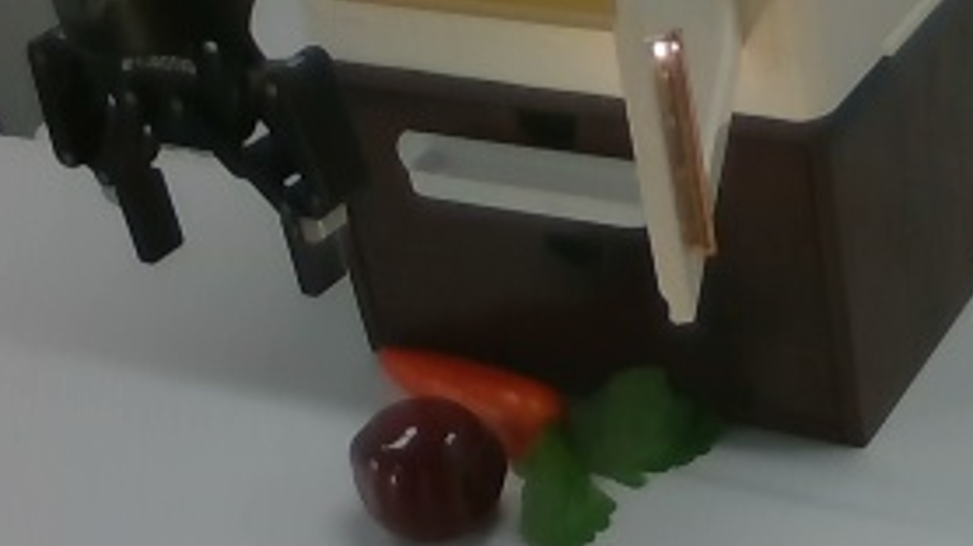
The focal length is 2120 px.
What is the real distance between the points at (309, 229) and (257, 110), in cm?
5.1
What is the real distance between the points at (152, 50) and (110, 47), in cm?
1.6
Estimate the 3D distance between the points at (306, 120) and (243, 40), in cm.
4.3
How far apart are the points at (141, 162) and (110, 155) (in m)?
0.02
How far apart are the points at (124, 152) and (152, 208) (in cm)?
4.4
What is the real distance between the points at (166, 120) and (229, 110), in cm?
3.8
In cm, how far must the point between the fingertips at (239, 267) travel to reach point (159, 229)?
4.5
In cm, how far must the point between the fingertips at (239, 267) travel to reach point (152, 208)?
4.8
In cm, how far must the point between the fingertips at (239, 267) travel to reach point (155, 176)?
5.5
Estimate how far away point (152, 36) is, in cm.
80.2
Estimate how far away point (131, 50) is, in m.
0.80
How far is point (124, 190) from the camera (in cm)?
89.4
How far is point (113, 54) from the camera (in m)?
0.81
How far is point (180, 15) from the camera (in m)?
0.80
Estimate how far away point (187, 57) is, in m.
0.82
